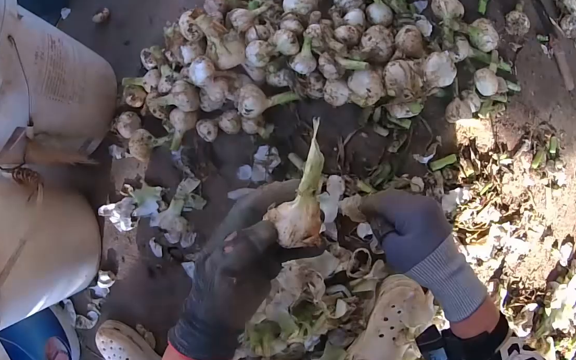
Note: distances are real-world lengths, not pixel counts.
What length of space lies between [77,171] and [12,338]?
0.365 metres

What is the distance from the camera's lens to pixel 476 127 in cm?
53.0

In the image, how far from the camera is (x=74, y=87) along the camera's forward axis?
0.448 metres

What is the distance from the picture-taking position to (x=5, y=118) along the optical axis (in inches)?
12.51

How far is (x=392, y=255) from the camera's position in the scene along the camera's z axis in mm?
309

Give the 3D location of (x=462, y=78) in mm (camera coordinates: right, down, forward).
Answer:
(332, -195, 524)

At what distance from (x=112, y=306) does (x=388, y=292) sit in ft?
1.841

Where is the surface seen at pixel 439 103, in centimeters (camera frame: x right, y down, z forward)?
(28.0, -14.3, 53.5)

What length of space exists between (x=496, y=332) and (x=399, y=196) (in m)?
0.187

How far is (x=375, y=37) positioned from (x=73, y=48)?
0.521 meters

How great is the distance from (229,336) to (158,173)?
0.398m

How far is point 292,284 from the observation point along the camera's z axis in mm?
516

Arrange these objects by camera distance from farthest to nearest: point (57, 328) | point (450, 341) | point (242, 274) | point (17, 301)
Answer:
1. point (57, 328)
2. point (17, 301)
3. point (450, 341)
4. point (242, 274)

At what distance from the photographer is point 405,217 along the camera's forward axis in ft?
0.967

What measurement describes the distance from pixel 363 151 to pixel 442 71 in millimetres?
197

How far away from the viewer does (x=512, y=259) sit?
515mm

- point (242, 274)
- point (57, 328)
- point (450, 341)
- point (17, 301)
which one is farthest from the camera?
point (57, 328)

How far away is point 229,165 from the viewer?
57.1 centimetres

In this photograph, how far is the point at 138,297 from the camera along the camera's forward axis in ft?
1.911

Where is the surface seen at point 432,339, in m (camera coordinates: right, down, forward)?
(0.162, 0.170, 0.294)

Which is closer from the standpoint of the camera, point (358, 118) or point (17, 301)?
point (17, 301)

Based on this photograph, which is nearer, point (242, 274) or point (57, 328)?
point (242, 274)
